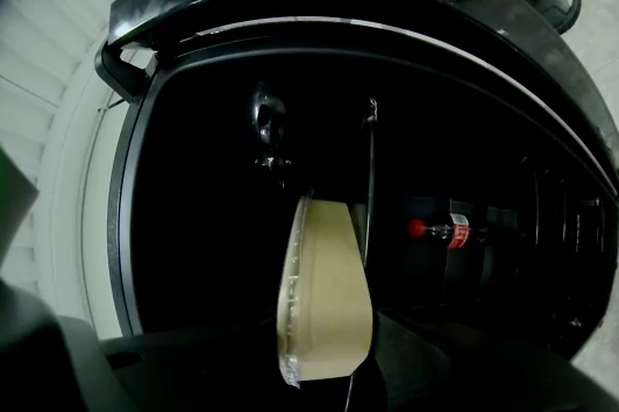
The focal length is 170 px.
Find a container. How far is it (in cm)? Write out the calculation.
Position in the image: (324, 293)
Endpoints: (279, 291), (368, 291)
Apparent size = 368 - 279 = 89 px
True size ≈ 4.8 cm
Depth = focal length × true size / apparent size = 170 × 4.8 / 89 = 9.2 cm
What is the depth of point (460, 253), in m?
0.340
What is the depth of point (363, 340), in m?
0.082
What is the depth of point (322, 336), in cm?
8.1
